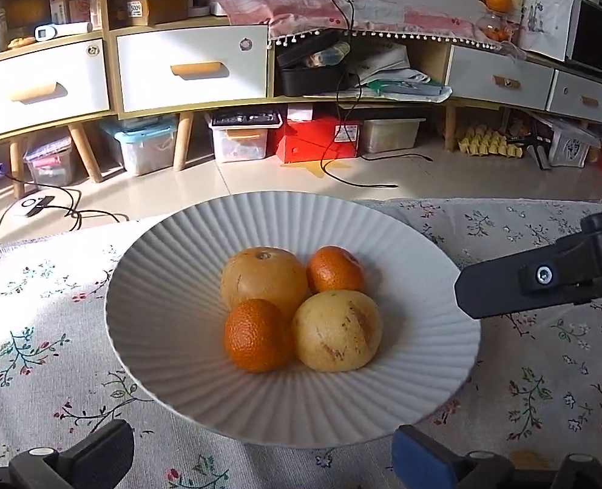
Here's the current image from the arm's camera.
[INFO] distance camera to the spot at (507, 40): 132.8 centimeters.
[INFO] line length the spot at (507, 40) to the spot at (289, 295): 150.1 centimeters.
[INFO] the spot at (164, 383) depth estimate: 18.5 centimeters.
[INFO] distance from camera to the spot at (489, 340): 26.8 centimeters.
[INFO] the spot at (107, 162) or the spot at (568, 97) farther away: The spot at (568, 97).
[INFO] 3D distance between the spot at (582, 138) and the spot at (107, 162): 163.6 centimeters.
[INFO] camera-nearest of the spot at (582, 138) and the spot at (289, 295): The spot at (289, 295).
